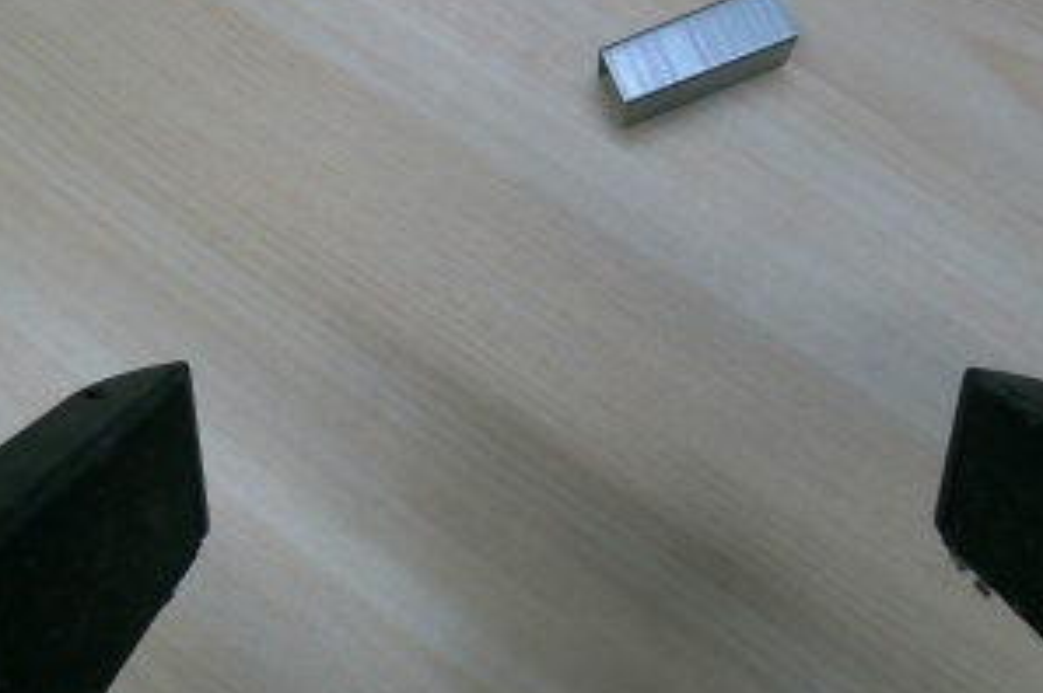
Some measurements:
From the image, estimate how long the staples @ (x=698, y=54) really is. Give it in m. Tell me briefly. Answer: Measured end to end, the staples @ (x=698, y=54) is approximately 0.035 m.
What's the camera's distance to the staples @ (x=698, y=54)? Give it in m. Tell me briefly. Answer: From where the picture was taken, the staples @ (x=698, y=54) is about 0.138 m away.
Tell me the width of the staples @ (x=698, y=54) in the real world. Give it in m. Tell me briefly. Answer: The span of the staples @ (x=698, y=54) from edge to edge is 0.015 m.
